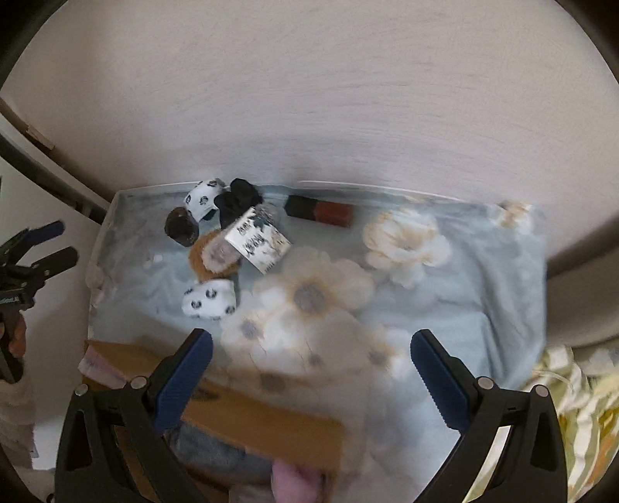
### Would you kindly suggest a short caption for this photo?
Gripper above small items on floral fabric

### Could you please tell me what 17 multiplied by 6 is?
102

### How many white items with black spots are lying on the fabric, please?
There are two white items with black spots.

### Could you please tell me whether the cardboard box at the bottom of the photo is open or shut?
Open

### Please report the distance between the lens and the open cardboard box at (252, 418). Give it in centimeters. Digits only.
17.3

